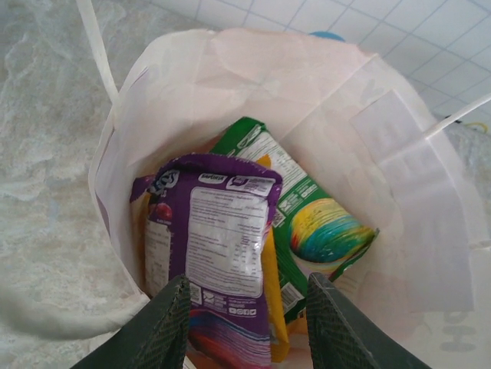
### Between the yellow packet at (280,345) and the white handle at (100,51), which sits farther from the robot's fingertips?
white handle

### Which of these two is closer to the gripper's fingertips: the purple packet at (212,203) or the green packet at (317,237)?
purple packet

